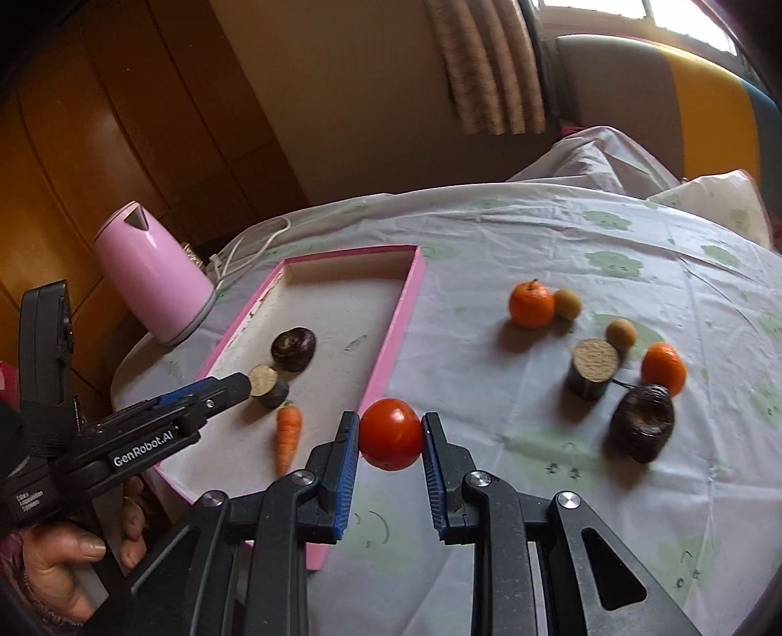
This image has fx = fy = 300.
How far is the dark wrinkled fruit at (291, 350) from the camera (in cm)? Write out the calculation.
True size ≈ 4.2 cm
Opposite edges: (283, 369), (303, 327)
Size in pixels = √((303 - 283)² + (369 - 327)²) = 47 px
Depth = focal length · true size / size in pixels = 300 · 4.2 / 47 = 26.8 cm
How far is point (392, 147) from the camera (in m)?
1.170
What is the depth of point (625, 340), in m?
0.171
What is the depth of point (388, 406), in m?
0.120
